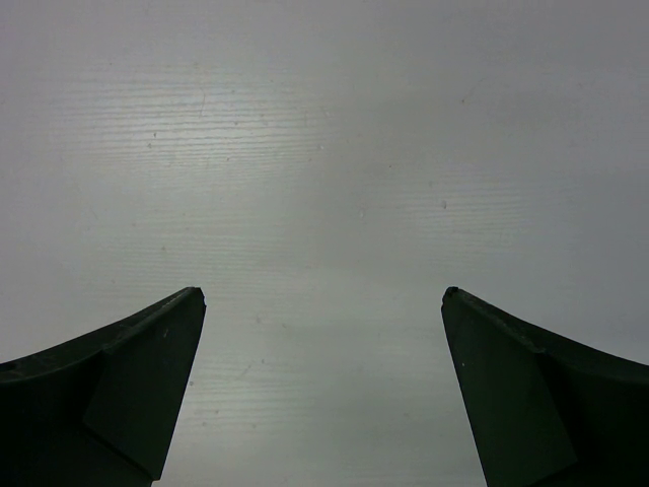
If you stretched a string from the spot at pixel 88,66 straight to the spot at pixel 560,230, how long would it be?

Going straight from the spot at pixel 88,66 to the spot at pixel 560,230 covers 12.7 in.

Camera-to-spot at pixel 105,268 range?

The z-distance from the camera to the spot at pixel 105,268 is 10.1 in.

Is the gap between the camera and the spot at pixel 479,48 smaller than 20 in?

Yes

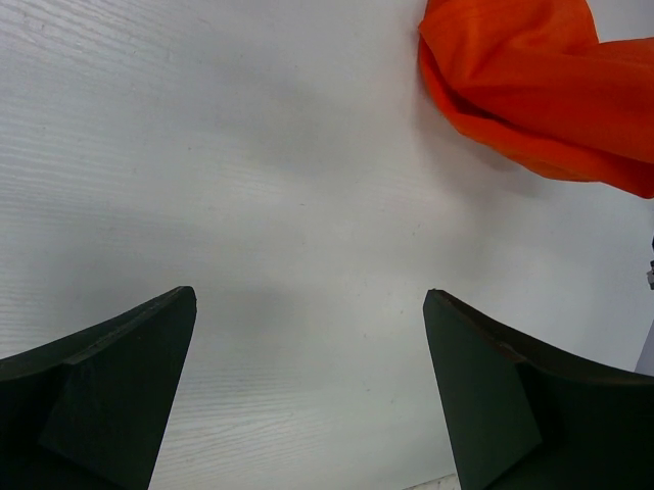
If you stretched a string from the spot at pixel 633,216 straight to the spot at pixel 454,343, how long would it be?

Going straight from the spot at pixel 633,216 to the spot at pixel 454,343 covers 22.0 in.

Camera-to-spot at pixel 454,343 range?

The z-distance from the camera to the spot at pixel 454,343 is 4.6 in.

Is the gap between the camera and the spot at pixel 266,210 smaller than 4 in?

No

